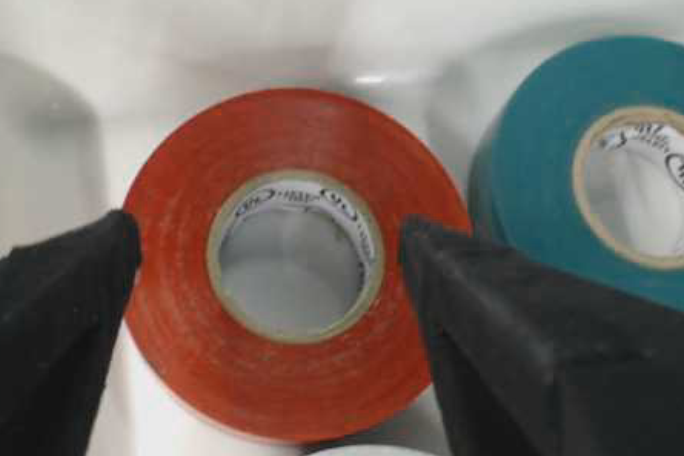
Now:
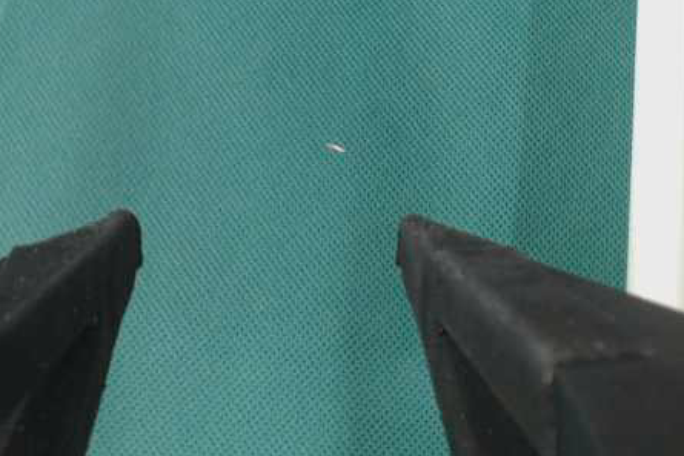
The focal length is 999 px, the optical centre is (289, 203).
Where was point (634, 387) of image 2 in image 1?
on the gripper
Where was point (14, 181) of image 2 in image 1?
out of view
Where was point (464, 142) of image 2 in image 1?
out of view
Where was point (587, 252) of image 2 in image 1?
out of view
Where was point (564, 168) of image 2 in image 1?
out of view
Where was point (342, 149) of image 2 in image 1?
out of view
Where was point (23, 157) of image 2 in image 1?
out of view
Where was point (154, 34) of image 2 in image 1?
out of view
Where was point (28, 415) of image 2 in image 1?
on the gripper
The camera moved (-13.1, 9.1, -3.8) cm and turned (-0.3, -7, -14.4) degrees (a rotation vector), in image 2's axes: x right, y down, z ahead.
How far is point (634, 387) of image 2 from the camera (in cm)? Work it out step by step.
Same point in image 1: it moves with the camera, so can't triangulate
Depth ≈ 8.5 cm
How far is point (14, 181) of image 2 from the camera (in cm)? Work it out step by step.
Same point in image 1: out of view, so can't triangulate
Depth ≈ 23.3 cm
